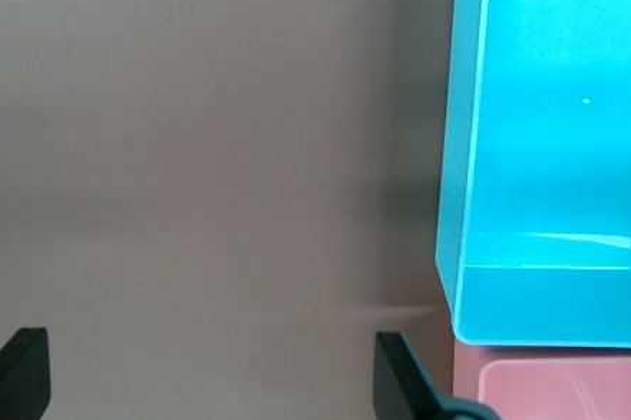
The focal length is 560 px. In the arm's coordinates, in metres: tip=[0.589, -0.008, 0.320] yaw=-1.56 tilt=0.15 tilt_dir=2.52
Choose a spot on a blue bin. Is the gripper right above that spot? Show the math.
Blue bin: pixel (572, 234)
Spot straight below the gripper: (268, 126)
Offset right in the picture ~ 0.263 m
Offset up in the picture ~ -0.097 m
Picture right, in the arm's axes = (cos(yaw), sin(yaw)) = (cos(-1.56), sin(-1.56)) = (0.011, -1.000)
Picture up, in the arm's axes = (-sin(yaw), cos(yaw)) = (1.000, 0.011)
Move = offset right * picture right + offset up * picture up = 0.263 * (0.011, -1.000) + (-0.097) * (1.000, 0.011) = (-0.094, -0.264) m
Goal = tip + move = (0.589, -0.008) + (-0.094, -0.264) = (0.495, -0.272) m
Distance to move = sqrt((-0.094)**2 + (-0.264)**2) = 0.280 m
Lined up (within 0.02 m)? 0.280 >= 0.02, so no
